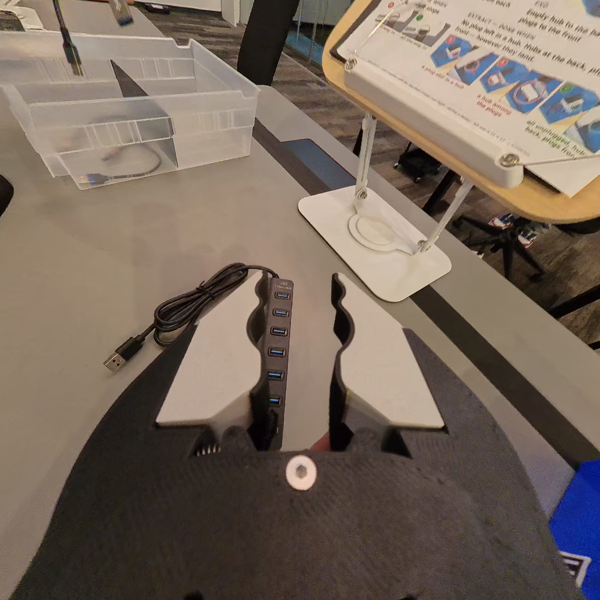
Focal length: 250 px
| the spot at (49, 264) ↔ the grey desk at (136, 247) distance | 0.083 meters |
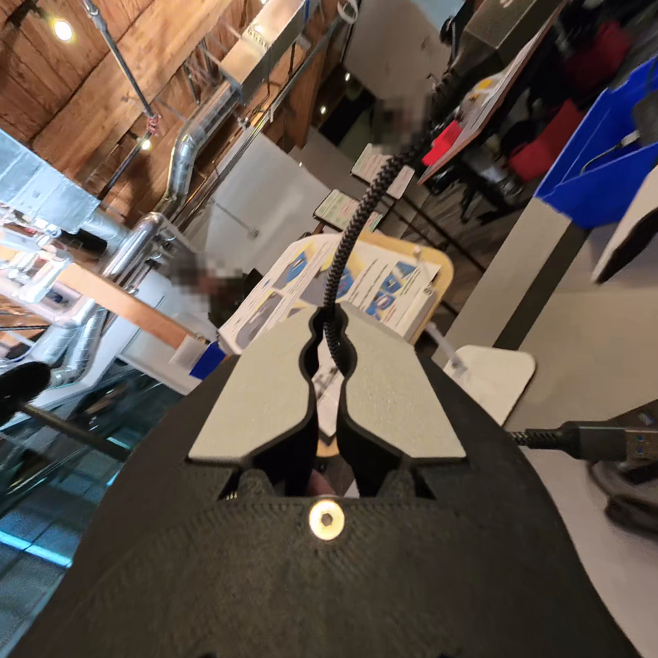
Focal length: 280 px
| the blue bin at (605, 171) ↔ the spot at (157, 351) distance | 4.268 meters |
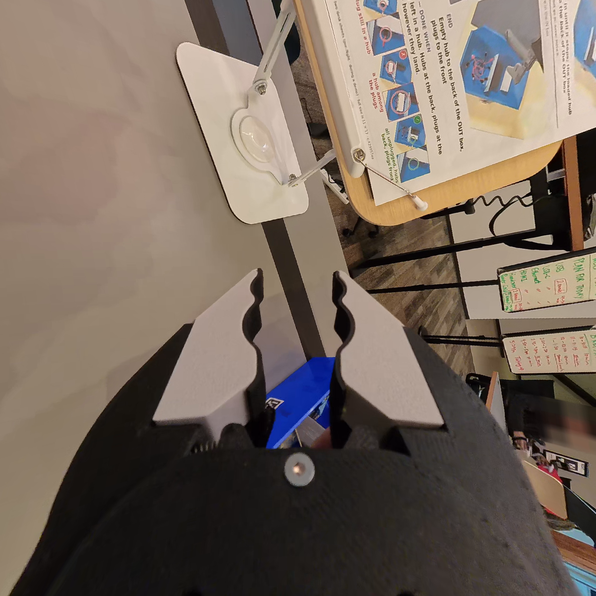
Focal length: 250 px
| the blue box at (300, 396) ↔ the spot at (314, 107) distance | 2.086 meters |
